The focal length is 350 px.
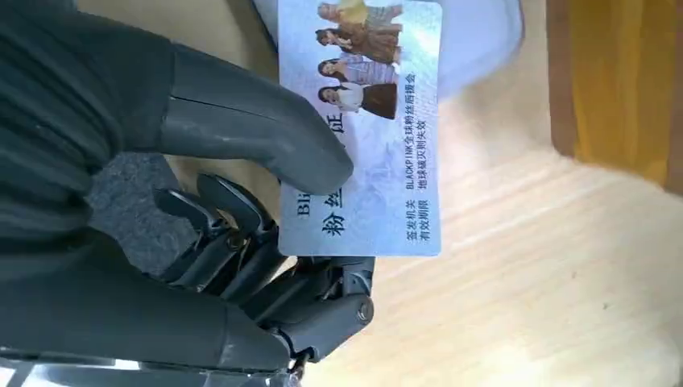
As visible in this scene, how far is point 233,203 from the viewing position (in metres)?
0.164
